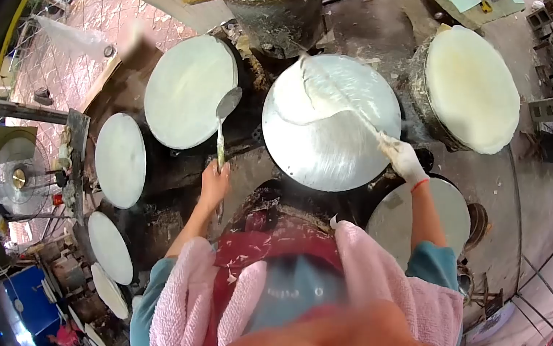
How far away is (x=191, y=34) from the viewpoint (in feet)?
4.986

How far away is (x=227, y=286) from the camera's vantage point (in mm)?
236

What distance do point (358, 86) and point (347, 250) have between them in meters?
0.452

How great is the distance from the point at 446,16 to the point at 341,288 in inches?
63.74

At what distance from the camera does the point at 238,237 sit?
362 millimetres

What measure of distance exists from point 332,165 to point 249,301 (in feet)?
1.500

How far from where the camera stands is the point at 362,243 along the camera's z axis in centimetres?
31.5

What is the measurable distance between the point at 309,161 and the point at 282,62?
0.831 metres

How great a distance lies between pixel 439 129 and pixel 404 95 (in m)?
0.248

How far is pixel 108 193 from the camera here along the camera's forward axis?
76.6cm

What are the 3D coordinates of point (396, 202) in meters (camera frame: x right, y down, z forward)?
(0.341, 0.085, 0.571)

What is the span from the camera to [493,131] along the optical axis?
36.4 cm

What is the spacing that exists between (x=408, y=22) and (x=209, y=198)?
1755 millimetres

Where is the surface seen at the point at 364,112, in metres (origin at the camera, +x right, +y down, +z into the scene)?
(0.236, -0.167, 0.559)

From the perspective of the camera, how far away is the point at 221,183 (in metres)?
0.497

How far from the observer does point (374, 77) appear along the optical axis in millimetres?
549

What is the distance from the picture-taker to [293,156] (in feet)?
2.004

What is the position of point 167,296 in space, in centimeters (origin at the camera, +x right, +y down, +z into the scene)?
(-12.5, 13.3, 19.9)
